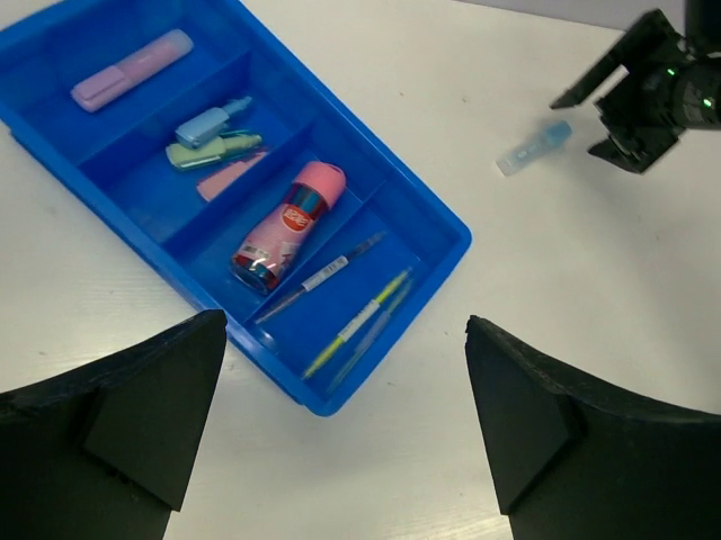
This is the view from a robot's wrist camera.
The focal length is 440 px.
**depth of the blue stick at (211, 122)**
~15.2 in

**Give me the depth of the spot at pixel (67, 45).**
~13.0 in

